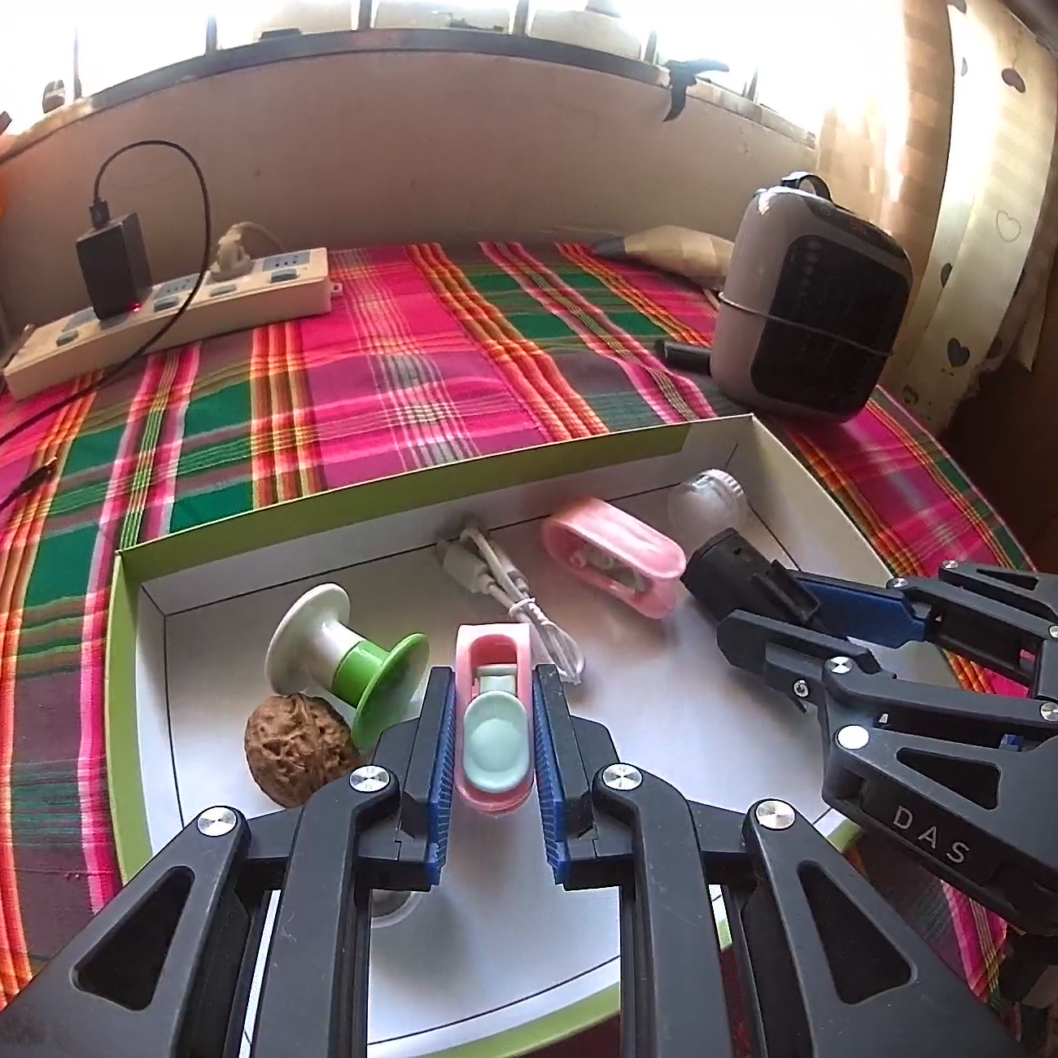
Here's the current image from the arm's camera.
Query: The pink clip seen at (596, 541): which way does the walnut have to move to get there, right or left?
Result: Right
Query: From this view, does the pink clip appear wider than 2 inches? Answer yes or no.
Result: No
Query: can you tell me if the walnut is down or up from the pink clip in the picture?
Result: Down
